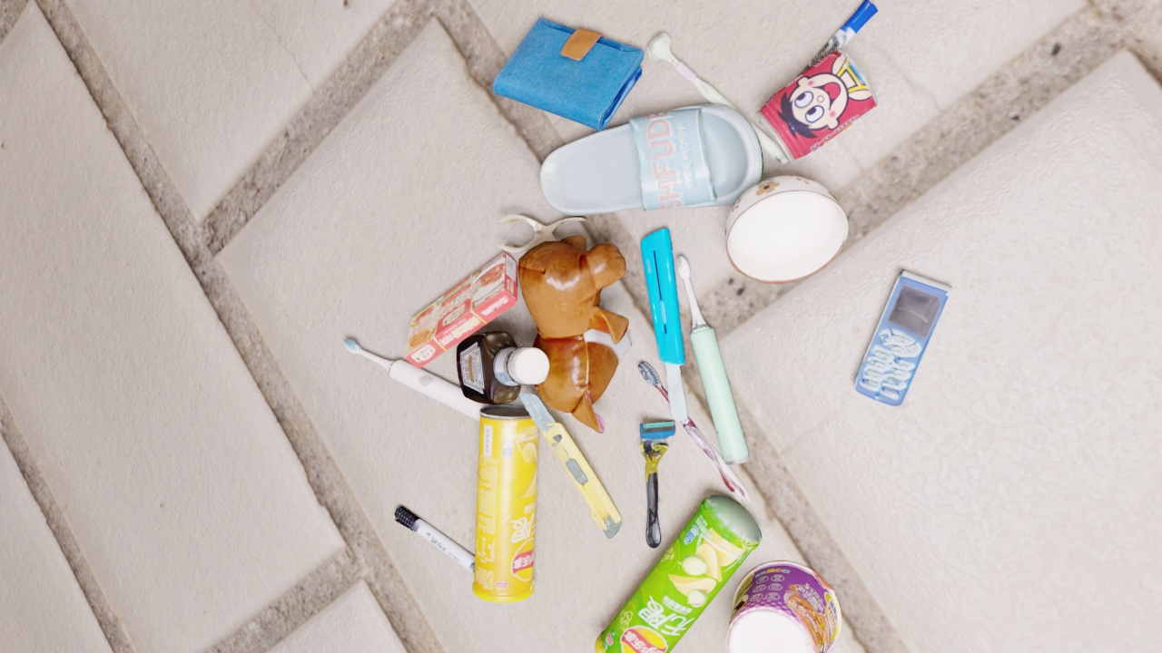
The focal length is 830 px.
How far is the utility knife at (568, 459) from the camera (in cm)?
92.0
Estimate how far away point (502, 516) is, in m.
0.91
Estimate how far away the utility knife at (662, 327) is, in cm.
87.8
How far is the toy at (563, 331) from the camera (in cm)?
87.6
